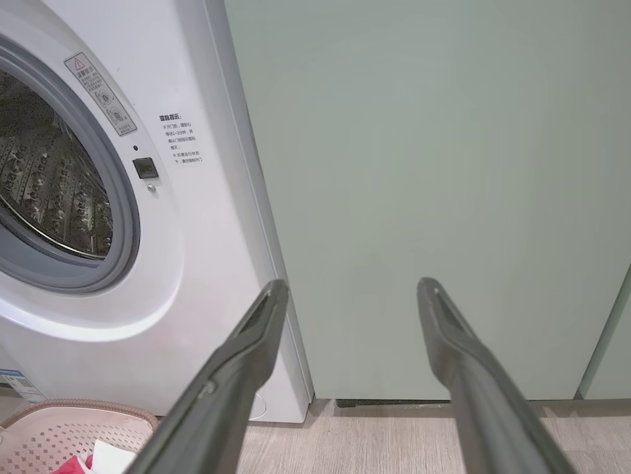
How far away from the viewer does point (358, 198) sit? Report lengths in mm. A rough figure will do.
about 351 millimeters
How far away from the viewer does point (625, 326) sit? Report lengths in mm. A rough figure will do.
about 365 millimeters
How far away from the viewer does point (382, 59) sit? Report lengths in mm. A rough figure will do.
about 288 millimeters
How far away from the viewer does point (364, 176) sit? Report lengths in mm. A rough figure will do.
about 339 millimeters
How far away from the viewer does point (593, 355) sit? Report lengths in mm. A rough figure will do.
about 401 millimeters
